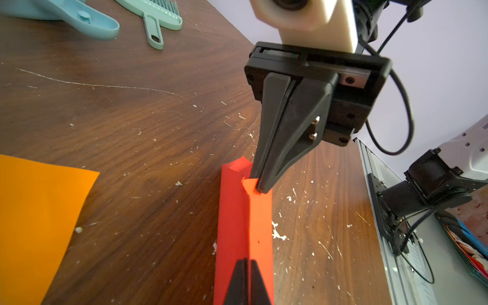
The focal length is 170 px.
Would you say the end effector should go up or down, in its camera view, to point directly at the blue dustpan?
up
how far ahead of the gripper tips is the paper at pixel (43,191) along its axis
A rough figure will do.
3 cm
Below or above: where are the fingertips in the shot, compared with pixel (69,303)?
above
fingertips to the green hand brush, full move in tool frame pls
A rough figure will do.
15 cm left, 18 cm up and 33 cm forward
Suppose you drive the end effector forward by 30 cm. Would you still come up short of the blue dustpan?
nope
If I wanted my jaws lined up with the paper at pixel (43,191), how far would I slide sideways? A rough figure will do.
13 cm left
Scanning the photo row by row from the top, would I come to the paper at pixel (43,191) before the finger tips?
yep
